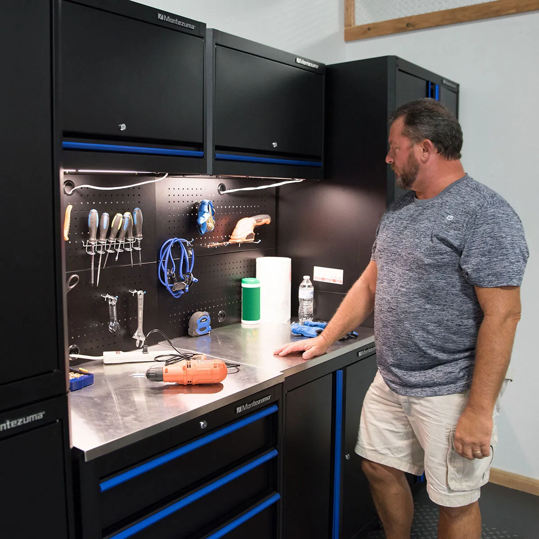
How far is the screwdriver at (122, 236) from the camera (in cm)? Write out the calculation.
Edges: (129, 212), (116, 261)
True size parallel to the image plane: about 19.3 cm
Size in pixels = sqrt((129 - 116)^2 + (261 - 212)^2) = 51 px
Focal length: about 590 px
Depth = focal length * true size / size in pixels = 590 * 19.3 / 51 = 223.3 cm
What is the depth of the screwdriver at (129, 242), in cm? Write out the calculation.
Edges: (129, 212), (131, 265)
True size parallel to the image plane: about 20.6 cm
Size in pixels = sqrt((131 - 129)^2 + (265 - 212)^2) = 53 px
Depth = focal length * true size / size in pixels = 590 * 20.6 / 53 = 229.3 cm
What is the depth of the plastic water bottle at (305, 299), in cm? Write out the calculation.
Edges: (306, 275), (305, 321)
True size parallel to the image plane: about 22.8 cm
Size in pixels = sqrt((306 - 305)^2 + (321 - 275)^2) = 46 px
Depth = focal length * true size / size in pixels = 590 * 22.8 / 46 = 292.4 cm
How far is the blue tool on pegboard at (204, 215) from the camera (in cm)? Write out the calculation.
Edges: (203, 199), (203, 234)
True size parallel to the image plane: about 15.3 cm
Size in pixels = 234 - 199 = 35 px
Depth = focal length * true size / size in pixels = 590 * 15.3 / 35 = 257.9 cm
